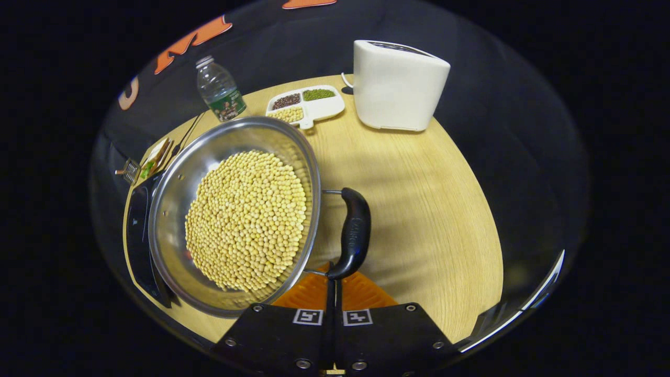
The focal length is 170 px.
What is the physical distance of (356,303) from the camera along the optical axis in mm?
78

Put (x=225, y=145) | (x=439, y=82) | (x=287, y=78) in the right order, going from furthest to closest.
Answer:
1. (x=287, y=78)
2. (x=225, y=145)
3. (x=439, y=82)

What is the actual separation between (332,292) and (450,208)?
0.592 ft

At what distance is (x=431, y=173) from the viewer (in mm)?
204

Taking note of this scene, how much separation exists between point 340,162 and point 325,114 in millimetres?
112

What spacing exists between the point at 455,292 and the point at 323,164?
0.850 feet

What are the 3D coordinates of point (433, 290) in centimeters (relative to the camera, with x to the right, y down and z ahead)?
(10.9, 12.4, 13.3)

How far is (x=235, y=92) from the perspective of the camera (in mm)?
193

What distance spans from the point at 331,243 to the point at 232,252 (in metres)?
0.124

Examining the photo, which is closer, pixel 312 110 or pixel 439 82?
pixel 439 82

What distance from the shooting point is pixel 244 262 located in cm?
15.9

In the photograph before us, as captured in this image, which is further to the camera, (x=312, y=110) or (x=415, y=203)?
(x=312, y=110)

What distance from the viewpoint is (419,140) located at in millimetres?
235

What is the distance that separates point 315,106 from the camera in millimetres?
273

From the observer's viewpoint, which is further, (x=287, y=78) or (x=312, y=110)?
(x=287, y=78)

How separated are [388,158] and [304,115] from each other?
16.4 centimetres

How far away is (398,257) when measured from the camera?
6.20 inches

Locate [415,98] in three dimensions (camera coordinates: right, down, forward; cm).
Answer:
(10.8, -14.4, 17.4)

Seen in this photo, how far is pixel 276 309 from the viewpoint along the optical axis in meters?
0.061

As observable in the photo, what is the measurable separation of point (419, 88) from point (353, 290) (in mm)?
254

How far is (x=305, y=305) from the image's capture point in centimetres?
7.6

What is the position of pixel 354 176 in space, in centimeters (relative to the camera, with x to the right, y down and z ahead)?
(2.4, -2.4, 21.1)

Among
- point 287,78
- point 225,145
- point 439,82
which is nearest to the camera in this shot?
point 439,82
